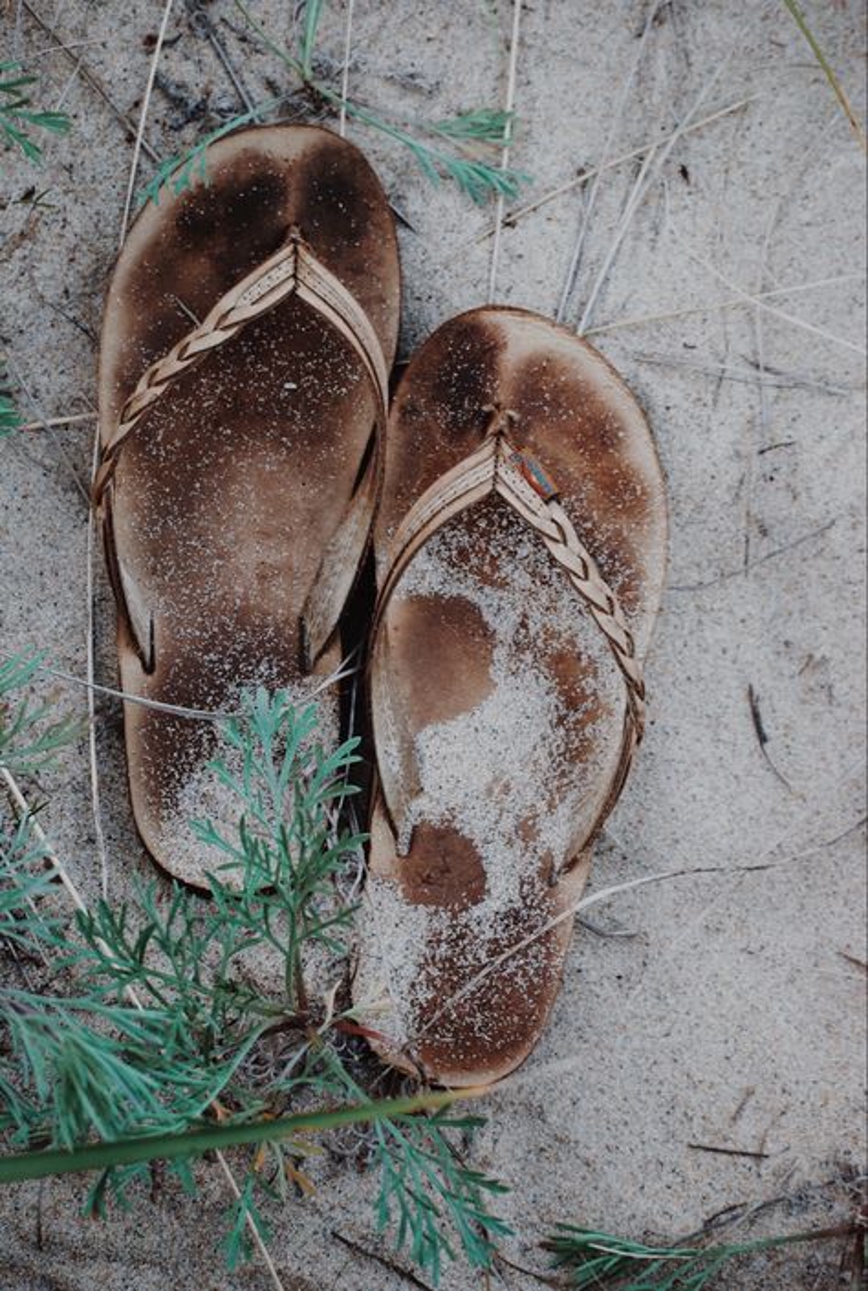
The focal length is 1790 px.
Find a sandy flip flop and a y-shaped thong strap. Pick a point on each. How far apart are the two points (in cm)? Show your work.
Sandy flip flop: at (497, 682), depth ≈ 61.4 cm
Y-shaped thong strap: at (559, 544), depth ≈ 56.4 cm
Offset across the image ≈ 4.8 cm
Depth offset = 61.4 − 56.4 = 5.0 cm
Total distance = √(offset across the image² + depth offset²) = √(4.8² + 5.0²) = 6.9 cm
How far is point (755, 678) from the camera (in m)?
0.639
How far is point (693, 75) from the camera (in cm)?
62.9
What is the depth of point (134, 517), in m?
0.610
